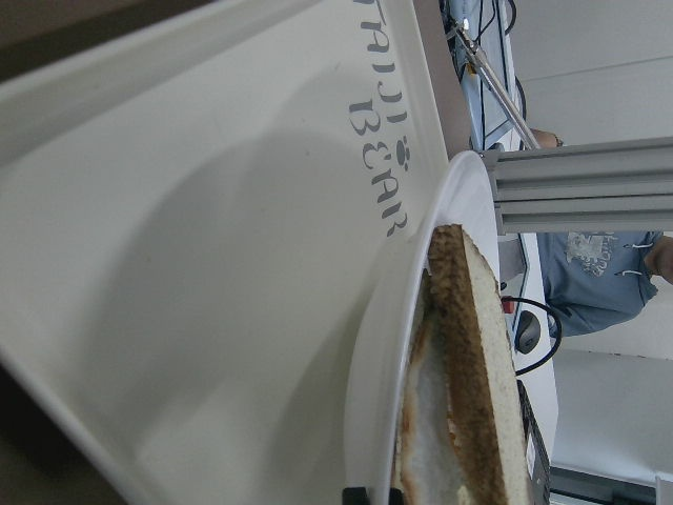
Prompt: Can you tell me which is farther away, point x=466, y=410 or point x=92, y=63? Tell me briefly.
Response: It's point x=466, y=410.

Prompt: Can you tell me which is farther away, point x=219, y=126 or point x=43, y=55? Tell me briefly.
Response: It's point x=219, y=126.

Prompt: Can you tell me which is farther away, point x=113, y=56 or point x=272, y=39? Tell me briefly.
Response: It's point x=272, y=39.

Prompt: Could you estimate how far point x=134, y=465 is from the camera? A rough figure will do. Tell me briefly.
Response: I'd say 139 mm.

Prompt: Report the point-to-point distance between point x=113, y=56 and point x=134, y=465. A rough figure will do. Tell me briefly.
Response: It's about 111 mm.

